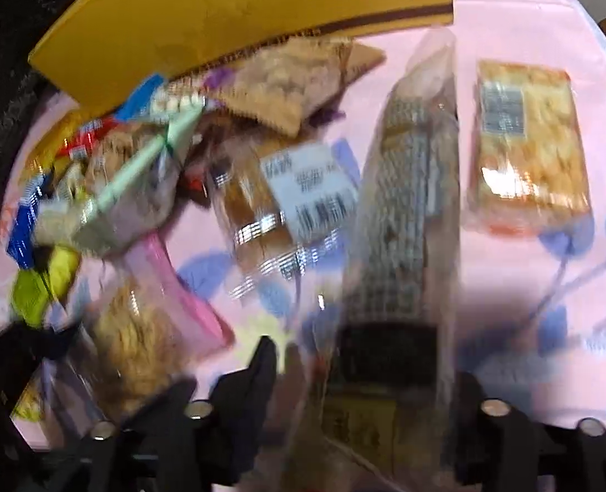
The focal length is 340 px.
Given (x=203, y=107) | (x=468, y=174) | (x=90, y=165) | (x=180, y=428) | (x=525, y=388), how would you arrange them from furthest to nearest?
(x=90, y=165)
(x=203, y=107)
(x=468, y=174)
(x=525, y=388)
(x=180, y=428)

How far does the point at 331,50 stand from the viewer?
0.17 metres

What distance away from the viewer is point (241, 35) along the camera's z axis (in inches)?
8.04

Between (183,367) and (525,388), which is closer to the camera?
(525,388)

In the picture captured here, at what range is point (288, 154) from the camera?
0.15 metres

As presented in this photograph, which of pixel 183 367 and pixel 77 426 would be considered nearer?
pixel 183 367

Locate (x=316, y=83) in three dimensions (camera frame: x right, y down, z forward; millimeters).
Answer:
(5, -84, 162)

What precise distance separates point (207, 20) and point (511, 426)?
0.26 m

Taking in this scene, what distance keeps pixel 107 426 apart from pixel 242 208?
0.357 ft

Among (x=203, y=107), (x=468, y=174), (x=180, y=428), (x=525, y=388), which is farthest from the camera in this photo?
(x=203, y=107)

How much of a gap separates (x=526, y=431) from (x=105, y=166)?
259 mm

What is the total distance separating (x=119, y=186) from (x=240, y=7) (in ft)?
0.46

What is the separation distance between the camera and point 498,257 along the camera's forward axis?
4.98 inches

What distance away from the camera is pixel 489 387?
0.11 m

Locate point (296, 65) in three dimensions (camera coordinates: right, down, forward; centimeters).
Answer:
(-0.6, -9.6, 16.5)

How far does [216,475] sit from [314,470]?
55 millimetres

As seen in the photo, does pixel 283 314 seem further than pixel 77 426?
No

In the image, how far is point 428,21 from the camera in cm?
18.4

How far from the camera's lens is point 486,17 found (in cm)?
17.4

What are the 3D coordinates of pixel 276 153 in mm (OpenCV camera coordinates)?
(-13, -42, 154)

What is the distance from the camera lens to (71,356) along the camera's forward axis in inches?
6.22

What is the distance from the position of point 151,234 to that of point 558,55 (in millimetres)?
271

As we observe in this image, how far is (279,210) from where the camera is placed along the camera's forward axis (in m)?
0.14
